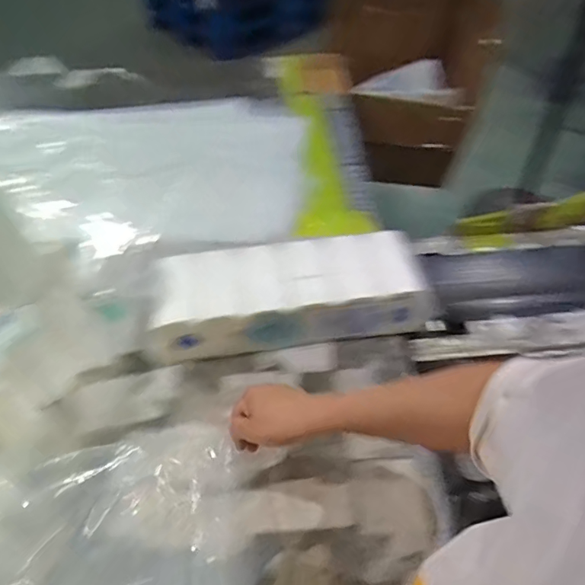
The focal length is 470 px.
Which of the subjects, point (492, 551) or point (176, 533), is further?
point (176, 533)

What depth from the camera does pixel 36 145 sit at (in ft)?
3.802

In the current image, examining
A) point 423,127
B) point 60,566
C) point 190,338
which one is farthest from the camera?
point 423,127

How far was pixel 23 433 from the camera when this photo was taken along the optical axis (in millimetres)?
576

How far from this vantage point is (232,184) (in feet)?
3.362

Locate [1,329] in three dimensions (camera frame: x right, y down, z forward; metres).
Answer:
(-0.358, 0.045, 0.584)

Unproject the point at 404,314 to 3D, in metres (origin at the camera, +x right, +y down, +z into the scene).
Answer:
(0.161, 0.031, 0.684)

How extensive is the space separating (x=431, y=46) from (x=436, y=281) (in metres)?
1.063

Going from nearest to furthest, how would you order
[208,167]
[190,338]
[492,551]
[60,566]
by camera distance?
[492,551]
[60,566]
[190,338]
[208,167]

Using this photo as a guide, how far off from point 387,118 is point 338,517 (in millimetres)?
1135

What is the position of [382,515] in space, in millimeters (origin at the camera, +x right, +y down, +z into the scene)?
(103, 256, 545)

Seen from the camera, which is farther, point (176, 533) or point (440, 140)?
point (440, 140)

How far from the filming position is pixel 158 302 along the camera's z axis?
0.649 metres

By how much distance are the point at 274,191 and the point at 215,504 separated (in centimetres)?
67.3

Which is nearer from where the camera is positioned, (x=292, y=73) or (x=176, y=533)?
(x=176, y=533)

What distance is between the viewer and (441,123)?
1.376 meters

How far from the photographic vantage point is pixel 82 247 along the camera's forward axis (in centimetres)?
82.4

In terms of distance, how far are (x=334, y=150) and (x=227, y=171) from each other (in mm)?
234

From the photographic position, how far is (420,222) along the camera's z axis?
2.487 metres

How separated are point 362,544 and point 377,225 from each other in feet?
1.913

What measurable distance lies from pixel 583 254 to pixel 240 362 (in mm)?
625

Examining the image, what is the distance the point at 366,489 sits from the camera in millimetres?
564

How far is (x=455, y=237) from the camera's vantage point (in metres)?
0.860
